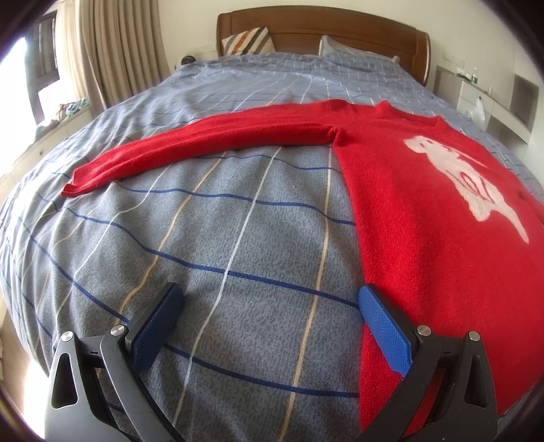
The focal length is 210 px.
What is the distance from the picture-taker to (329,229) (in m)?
0.117

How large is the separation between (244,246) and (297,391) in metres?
0.078

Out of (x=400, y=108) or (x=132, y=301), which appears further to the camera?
(x=400, y=108)

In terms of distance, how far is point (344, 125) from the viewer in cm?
22.2

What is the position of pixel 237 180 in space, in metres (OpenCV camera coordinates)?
(-0.023, -0.033, 0.150)

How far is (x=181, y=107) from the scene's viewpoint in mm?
315

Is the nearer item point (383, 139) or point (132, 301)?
point (132, 301)

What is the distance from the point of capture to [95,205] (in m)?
0.144

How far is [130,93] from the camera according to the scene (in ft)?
4.298

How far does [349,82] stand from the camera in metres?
0.598

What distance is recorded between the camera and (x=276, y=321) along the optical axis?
0.283ft

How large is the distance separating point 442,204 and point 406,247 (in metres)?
0.070

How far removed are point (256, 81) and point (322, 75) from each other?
0.438 metres

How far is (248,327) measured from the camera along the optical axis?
0.281 feet

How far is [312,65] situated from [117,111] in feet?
3.118

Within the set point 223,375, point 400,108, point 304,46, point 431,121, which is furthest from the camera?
point 304,46

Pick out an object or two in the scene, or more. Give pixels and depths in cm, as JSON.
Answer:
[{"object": "bed", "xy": [237, 238], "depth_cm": 11.7}, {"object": "red sweater", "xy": [424, 211], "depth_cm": 11.4}]

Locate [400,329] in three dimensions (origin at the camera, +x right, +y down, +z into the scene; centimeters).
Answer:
(5.0, 4.0, 6.2)
